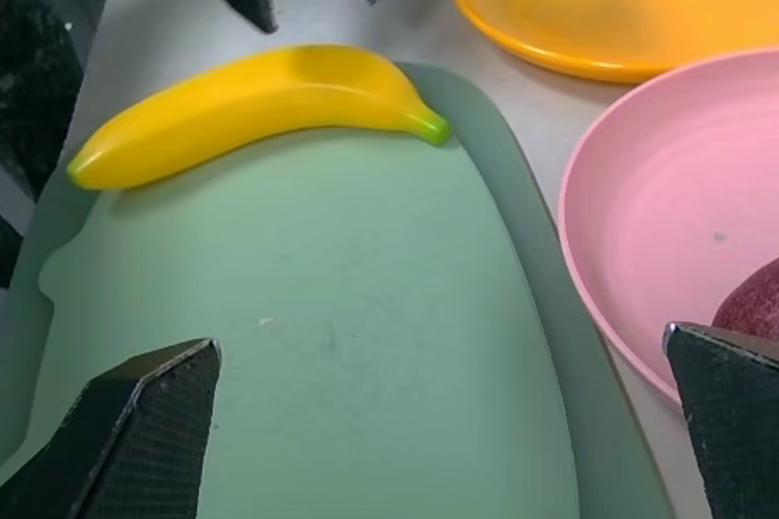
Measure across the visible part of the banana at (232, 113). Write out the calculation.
Actual size ≈ 13.8 cm
Edges: (94, 133), (414, 88)
Size in the image = √((414 - 94)² + (133 - 88)²) = 323 px
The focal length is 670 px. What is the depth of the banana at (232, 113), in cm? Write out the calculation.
Depth = focal length × actual size / size in the image = 670 × 13.8 / 323 = 28.6 cm
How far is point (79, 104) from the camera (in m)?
0.364
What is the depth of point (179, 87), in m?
0.293
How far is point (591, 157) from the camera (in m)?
0.249
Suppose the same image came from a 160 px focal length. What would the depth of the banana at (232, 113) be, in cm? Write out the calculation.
Depth = focal length × actual size / size in the image = 160 × 13.8 / 323 = 6.8 cm
